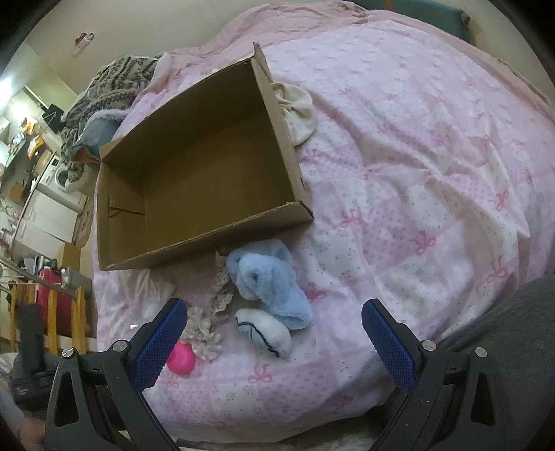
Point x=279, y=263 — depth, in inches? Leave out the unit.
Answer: 6.6
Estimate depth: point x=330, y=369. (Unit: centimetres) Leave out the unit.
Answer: 15.3
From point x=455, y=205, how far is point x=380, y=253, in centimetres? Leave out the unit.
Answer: 9.5
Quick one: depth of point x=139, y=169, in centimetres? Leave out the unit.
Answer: 31.4
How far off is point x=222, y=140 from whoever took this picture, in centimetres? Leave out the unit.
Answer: 29.0
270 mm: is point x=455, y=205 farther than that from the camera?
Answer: no
